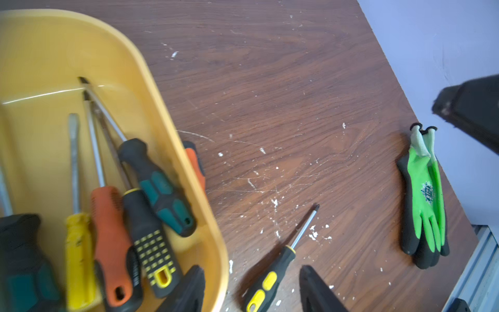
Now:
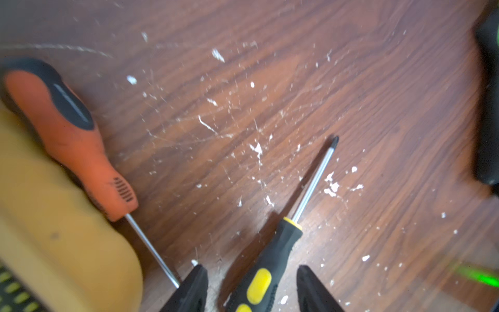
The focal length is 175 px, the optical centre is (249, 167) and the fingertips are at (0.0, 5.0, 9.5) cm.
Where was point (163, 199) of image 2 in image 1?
[222, 219]
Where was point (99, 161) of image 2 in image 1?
[204, 192]
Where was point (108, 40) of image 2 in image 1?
[214, 134]
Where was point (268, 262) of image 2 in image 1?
[275, 269]
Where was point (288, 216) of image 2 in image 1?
[288, 245]
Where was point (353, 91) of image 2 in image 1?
[328, 181]
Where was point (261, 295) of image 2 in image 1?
[270, 286]
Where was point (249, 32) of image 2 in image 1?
[278, 142]
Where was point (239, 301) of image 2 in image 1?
[257, 288]
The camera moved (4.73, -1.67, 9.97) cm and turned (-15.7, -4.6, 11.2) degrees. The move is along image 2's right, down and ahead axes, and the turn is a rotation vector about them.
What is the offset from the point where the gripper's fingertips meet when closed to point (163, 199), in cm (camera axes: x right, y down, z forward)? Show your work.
Same point in image 1: (222, 219)
Lens distortion: small
With the camera's turn undone = (222, 219) rotated by (15.7, 4.6, -11.2) degrees = (243, 172)
Shift in x = 243 - 163 = 80 px
Pixels from centre = 243 - 249 = -6 px
Depth = (focal length * move right - pixels from centre * move ahead) / shift = (175 * 4.73 - (-6) * 9.97) / 80 = (827.75 - (-59.82)) / 80 = 887.57 / 80 = 11.1 cm
Right of the camera = (x - centre x) * depth / focal length = (163 - 249) * 11.1 / 175 = -5.5 cm
Down from the camera = (y - centre y) * depth / focal length = (199 - 167) * 11.1 / 175 = 2.0 cm
From the fingertips = (right, down, depth) - fingertips = (-5.5, 2.0, 11.1) - (0.0, 5.0, 9.5) = (-5.5, -3.0, 1.6) cm
Between the fingers? no
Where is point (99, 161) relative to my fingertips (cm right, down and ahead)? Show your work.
Same point in image 1: (204, 192)
Lens distortion: small
With the camera's turn undone = (204, 192) rotated by (15.7, 4.6, -11.2) degrees = (220, 151)
Shift in x = 220 - 99 = 121 px
Pixels from centre = 220 - 249 = -29 px
Depth = (focal length * move right - pixels from centre * move ahead) / shift = (175 * 4.73 - (-29) * 9.97) / 121 = (827.75 - (-289.13)) / 121 = 1116.88 / 121 = 9.2 cm
Right of the camera = (x - centre x) * depth / focal length = (99 - 249) * 9.2 / 175 = -7.9 cm
Down from the camera = (y - centre y) * depth / focal length = (161 - 167) * 9.2 / 175 = -0.3 cm
From the fingertips = (right, down, depth) - fingertips = (-7.9, -0.3, 9.2) - (0.0, 5.0, 9.5) = (-7.9, -5.3, -0.3) cm
Between the fingers? no
